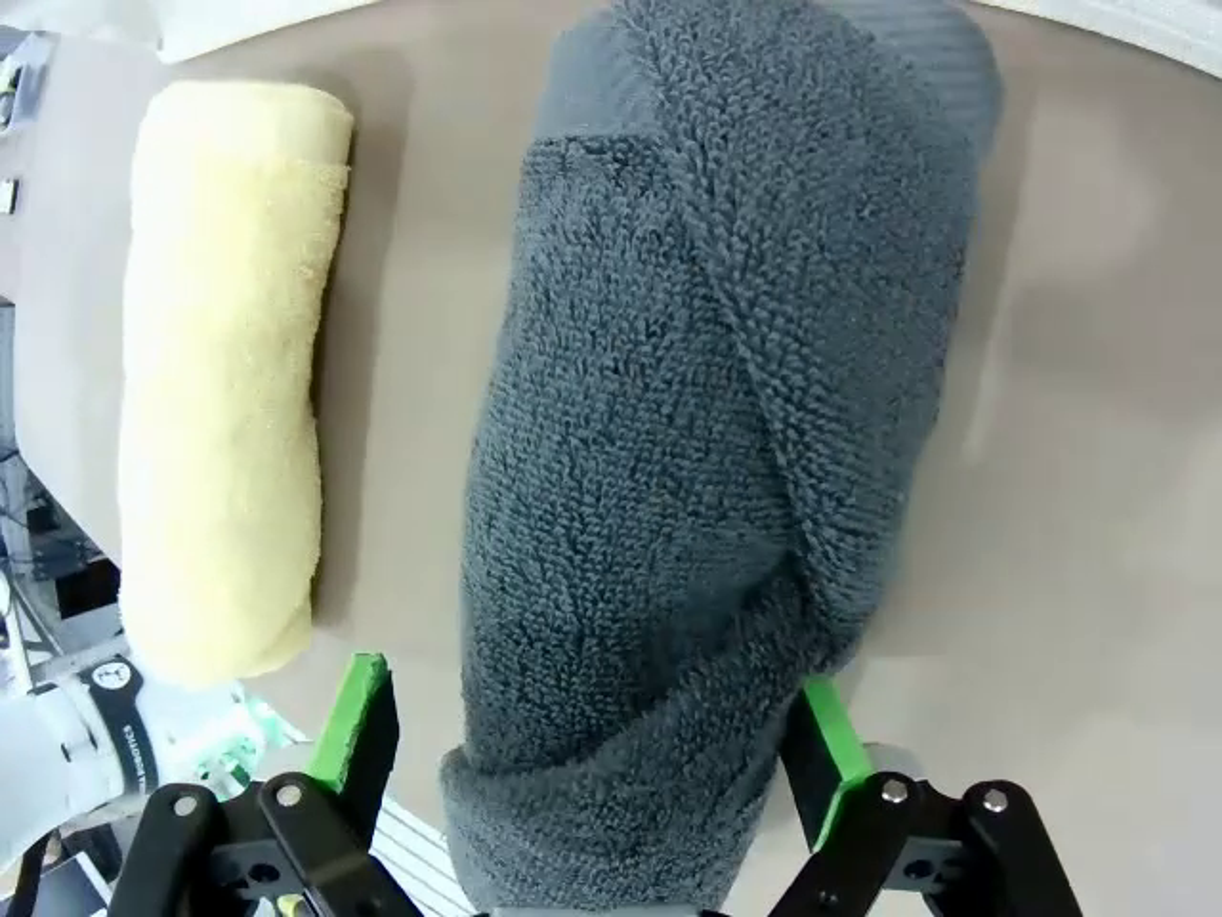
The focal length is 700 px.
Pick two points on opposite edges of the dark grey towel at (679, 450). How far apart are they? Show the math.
Physical size ≈ 7.8 cm
Edge pixels: (484, 411), (907, 497)
Size in pixels = √((907 − 484)² + (497 − 411)²) = 432 px
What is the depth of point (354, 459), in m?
0.250
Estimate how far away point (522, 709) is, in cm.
12.9
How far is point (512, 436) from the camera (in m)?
0.119
